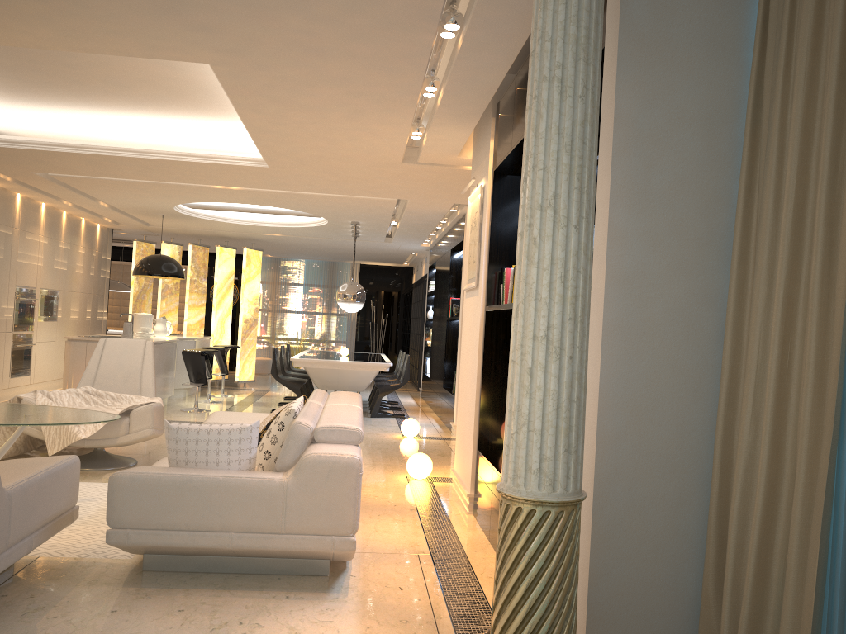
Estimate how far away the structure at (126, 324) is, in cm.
920.3
